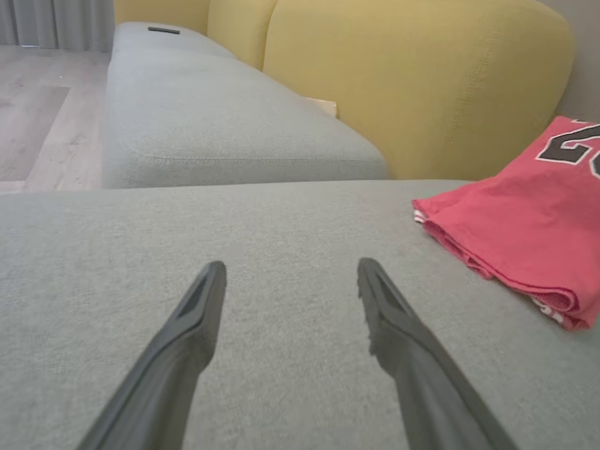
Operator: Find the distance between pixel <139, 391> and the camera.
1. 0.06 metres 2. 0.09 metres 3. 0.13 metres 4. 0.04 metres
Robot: 1
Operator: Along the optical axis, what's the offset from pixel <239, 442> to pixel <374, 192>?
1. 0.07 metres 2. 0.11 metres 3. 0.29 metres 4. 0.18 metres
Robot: 3
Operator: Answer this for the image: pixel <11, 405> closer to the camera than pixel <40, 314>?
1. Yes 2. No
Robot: 1
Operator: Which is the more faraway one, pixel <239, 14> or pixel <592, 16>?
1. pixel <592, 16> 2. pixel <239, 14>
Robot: 2
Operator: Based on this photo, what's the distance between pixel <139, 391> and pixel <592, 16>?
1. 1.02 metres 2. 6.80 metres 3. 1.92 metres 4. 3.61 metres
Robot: 1
